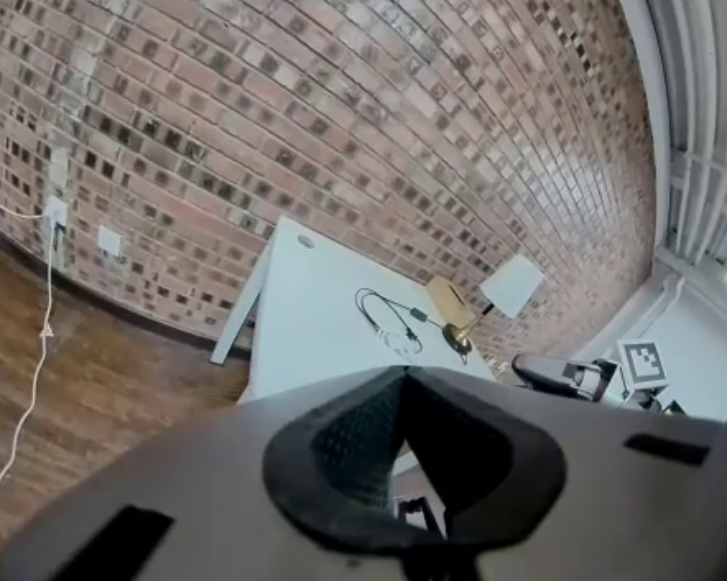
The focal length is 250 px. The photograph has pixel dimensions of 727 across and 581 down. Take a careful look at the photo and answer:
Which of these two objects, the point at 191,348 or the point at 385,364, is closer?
the point at 385,364

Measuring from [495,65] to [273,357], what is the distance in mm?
987

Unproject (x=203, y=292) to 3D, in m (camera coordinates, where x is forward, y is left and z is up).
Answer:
(0.880, 0.601, -0.021)

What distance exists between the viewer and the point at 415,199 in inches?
31.66

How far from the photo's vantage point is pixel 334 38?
1.445 ft

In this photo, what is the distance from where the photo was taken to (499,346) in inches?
68.57

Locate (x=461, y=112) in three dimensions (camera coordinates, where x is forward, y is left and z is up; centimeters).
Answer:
(61.7, -29.9, 55.8)

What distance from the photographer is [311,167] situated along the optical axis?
0.670 meters

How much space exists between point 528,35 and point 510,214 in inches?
28.27

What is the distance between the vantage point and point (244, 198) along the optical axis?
69.0 centimetres

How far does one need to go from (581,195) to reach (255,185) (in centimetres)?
149.7

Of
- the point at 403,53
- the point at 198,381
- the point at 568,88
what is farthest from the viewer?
the point at 198,381

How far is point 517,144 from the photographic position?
71.2cm

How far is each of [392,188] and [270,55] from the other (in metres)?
0.525

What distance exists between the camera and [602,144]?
2.458ft

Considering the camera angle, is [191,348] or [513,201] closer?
[513,201]

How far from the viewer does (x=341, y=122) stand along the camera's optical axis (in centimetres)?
59.6

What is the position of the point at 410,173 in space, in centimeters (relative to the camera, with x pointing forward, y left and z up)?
(73.5, -14.7, 37.8)

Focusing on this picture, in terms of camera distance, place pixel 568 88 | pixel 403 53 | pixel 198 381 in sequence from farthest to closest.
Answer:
pixel 198 381 > pixel 568 88 > pixel 403 53

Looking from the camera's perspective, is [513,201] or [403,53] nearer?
[403,53]

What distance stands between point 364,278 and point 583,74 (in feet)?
3.972

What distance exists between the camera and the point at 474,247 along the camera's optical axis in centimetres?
101.2

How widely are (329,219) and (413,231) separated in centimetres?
31.4
